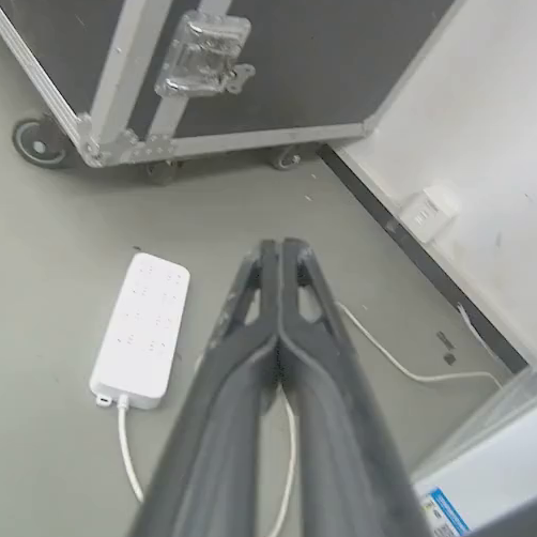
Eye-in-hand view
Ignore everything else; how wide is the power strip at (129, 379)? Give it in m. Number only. 0.096
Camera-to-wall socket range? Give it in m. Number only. 1.163
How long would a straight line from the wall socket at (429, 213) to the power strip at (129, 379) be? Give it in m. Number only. 0.754
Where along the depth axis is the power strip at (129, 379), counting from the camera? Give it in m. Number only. 0.668
